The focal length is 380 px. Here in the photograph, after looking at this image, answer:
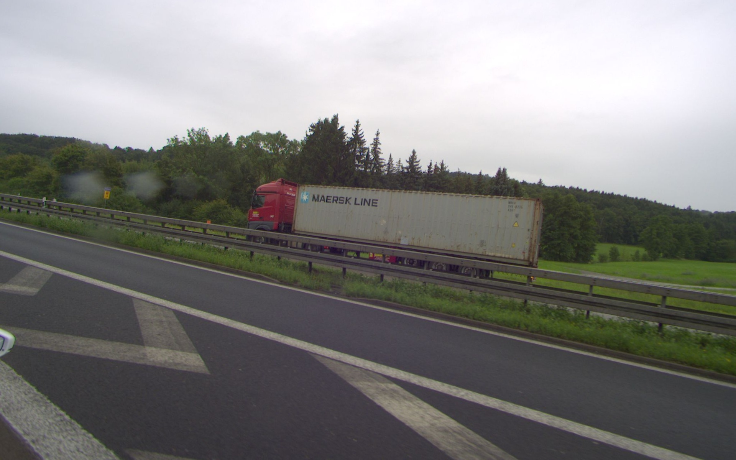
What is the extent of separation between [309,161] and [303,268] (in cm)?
5338

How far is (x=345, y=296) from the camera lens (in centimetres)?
1000

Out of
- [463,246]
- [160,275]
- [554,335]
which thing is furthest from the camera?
[463,246]

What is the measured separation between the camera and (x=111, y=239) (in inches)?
618

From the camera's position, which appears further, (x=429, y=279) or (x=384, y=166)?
(x=384, y=166)

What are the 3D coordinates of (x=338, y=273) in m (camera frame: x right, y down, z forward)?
(-1.05, 1.07, 12.73)

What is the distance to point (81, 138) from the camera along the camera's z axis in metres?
56.7

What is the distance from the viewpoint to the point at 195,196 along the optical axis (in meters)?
68.9

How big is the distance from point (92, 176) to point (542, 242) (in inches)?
2350

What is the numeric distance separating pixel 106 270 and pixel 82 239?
9004 mm

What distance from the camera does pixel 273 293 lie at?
8.84 metres

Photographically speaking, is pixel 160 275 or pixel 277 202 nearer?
pixel 160 275

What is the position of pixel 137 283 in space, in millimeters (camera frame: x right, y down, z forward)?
(-4833, 857, 7887)

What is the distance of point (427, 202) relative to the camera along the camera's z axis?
17088mm

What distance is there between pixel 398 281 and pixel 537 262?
22.5 ft

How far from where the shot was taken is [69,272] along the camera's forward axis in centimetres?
805

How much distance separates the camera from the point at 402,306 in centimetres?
929

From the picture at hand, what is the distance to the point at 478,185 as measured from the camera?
2696 inches

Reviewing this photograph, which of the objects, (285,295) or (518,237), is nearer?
(285,295)

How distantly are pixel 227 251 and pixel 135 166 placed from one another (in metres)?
64.9

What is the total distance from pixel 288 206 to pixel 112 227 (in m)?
8.07

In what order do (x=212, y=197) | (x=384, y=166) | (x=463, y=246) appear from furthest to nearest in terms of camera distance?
(x=212, y=197), (x=384, y=166), (x=463, y=246)

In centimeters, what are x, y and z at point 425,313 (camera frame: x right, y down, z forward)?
(132, 167, 894)
